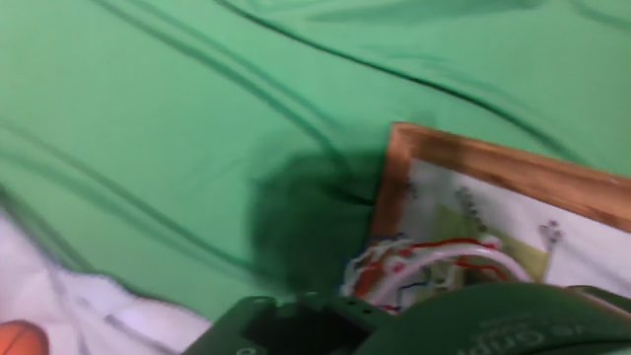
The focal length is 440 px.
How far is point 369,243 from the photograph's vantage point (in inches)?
18.46

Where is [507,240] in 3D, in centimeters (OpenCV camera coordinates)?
(14.0, 4.6, 33.7)

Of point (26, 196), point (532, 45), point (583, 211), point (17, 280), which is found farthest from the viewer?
point (532, 45)

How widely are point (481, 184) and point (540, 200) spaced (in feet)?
0.17

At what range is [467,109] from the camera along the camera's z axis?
0.46m

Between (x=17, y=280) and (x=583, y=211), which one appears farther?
(x=17, y=280)

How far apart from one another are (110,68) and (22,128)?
0.318 ft

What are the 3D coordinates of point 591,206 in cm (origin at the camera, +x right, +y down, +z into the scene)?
(16.9, 1.7, 28.0)

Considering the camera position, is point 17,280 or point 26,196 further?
point 26,196

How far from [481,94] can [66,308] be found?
459 millimetres

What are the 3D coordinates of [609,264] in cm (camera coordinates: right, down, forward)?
(17.5, 5.2, 27.2)

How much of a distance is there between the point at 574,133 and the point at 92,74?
48.4 cm

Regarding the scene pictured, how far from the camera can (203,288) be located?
1.514ft

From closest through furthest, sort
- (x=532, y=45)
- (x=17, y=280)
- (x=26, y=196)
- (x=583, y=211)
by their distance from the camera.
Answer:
(x=583, y=211)
(x=17, y=280)
(x=26, y=196)
(x=532, y=45)

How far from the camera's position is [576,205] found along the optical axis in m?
0.29

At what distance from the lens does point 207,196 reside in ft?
1.44

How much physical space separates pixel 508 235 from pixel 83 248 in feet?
1.26

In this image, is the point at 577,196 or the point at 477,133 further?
the point at 477,133

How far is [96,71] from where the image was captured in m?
0.40

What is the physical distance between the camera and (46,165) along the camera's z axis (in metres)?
0.41

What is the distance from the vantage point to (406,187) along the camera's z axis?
438 millimetres

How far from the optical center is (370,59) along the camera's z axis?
0.43 m

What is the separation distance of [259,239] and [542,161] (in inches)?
10.72
